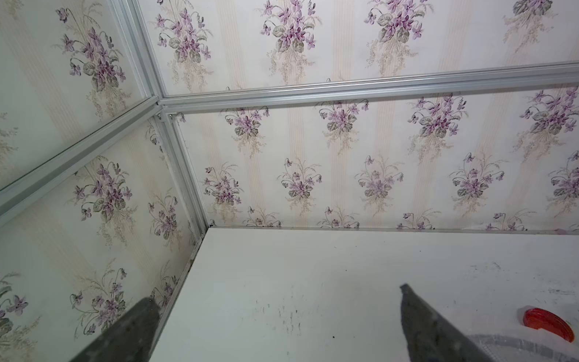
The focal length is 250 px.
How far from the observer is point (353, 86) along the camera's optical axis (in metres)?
0.511

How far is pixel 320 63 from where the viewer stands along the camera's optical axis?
531mm

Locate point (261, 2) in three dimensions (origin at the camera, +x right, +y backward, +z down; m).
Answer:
(-0.056, -0.473, -0.333)

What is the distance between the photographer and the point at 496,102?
0.548 metres

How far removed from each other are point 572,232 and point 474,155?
14.41 inches

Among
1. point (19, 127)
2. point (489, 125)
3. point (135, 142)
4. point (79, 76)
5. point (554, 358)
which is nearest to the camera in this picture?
point (554, 358)

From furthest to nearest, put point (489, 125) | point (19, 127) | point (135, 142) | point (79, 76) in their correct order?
point (489, 125)
point (135, 142)
point (79, 76)
point (19, 127)

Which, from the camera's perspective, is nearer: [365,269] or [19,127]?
[19,127]

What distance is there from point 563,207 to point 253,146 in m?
0.810

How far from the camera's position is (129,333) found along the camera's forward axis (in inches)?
3.10

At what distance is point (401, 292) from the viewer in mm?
570

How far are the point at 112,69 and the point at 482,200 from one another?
2.997ft

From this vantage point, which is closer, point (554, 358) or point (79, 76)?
point (554, 358)

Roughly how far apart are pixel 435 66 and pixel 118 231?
727 millimetres

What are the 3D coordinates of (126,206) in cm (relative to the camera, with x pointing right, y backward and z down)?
(-34.4, -51.0, 4.9)

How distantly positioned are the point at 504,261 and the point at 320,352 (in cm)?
47.8

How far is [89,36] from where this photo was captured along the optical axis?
41.3cm

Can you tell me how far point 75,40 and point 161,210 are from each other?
375mm

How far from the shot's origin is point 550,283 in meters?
0.562

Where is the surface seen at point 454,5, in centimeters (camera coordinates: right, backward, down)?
(30.9, -46.2, -30.9)

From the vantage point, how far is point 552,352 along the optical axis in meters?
0.228

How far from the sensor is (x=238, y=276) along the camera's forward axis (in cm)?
63.2

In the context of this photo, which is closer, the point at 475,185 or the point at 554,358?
the point at 554,358
